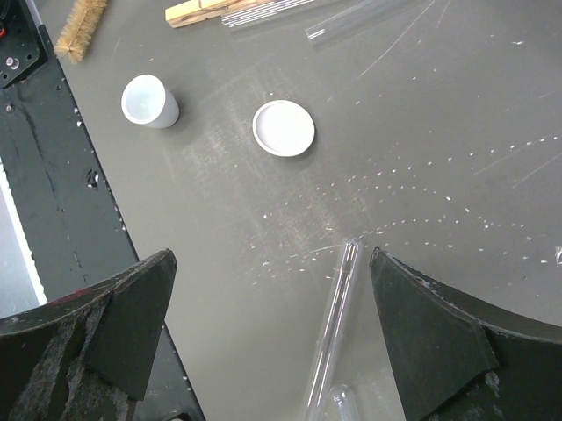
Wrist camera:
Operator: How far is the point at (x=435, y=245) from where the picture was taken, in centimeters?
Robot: 26.3cm
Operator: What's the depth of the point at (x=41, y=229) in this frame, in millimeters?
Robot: 367mm
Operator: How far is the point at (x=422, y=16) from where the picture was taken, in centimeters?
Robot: 28.2cm
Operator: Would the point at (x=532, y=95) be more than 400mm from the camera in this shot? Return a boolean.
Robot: false
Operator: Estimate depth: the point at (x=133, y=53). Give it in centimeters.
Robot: 36.2cm
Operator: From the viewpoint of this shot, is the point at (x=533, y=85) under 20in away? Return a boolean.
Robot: true
